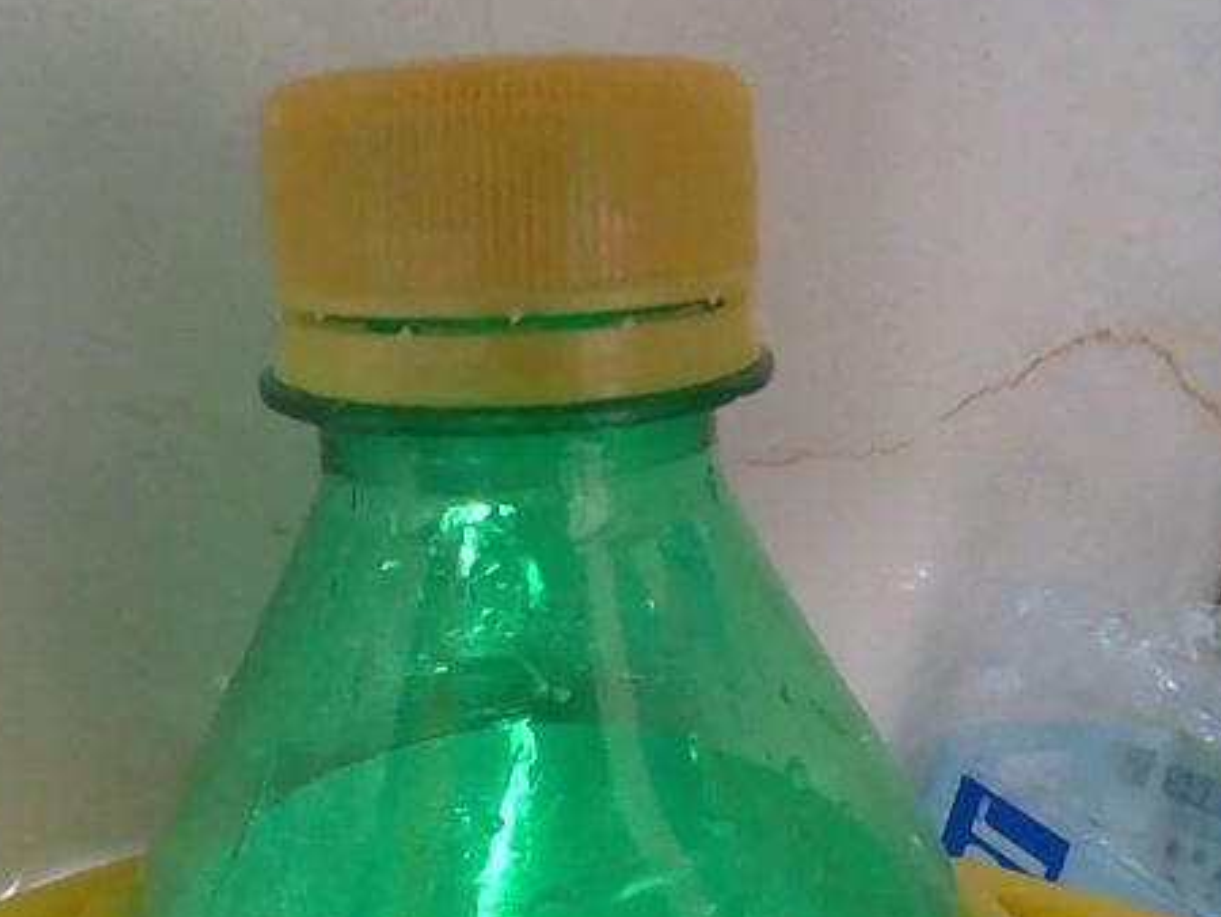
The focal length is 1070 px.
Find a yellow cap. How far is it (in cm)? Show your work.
Pixel: (508, 229)
Opposite edges: (508, 57), (513, 404)
Size in pixels = √((513 - 508)² + (404 - 57)²) = 347 px
Real size ≈ 1.9 cm
Distance from the camera = focal length · real size / size in pixels = 1070 · 1.9 / 347 = 5.9 cm
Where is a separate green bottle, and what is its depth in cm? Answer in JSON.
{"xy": [544, 872], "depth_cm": 6.1}
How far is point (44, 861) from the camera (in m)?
0.099
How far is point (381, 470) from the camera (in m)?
0.066
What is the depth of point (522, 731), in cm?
6.3
